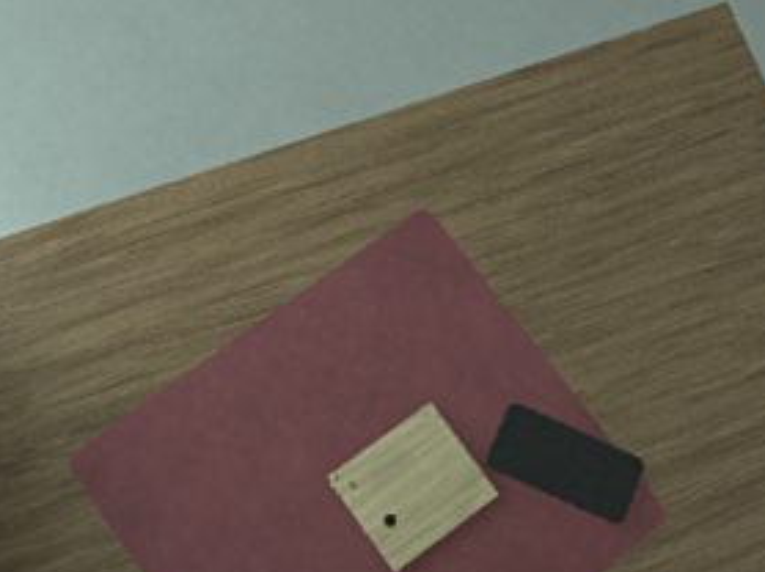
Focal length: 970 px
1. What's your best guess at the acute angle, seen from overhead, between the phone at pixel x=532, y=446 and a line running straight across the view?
Around 23 deg.
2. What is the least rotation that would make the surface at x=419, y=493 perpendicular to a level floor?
Around 90 deg.
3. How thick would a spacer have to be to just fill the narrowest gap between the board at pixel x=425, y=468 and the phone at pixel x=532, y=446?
Around 0.010 meters.
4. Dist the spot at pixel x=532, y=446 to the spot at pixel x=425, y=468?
Around 0.118 meters.
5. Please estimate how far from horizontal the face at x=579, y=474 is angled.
Around 0 deg.
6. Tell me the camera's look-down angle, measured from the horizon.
Around 74 deg.
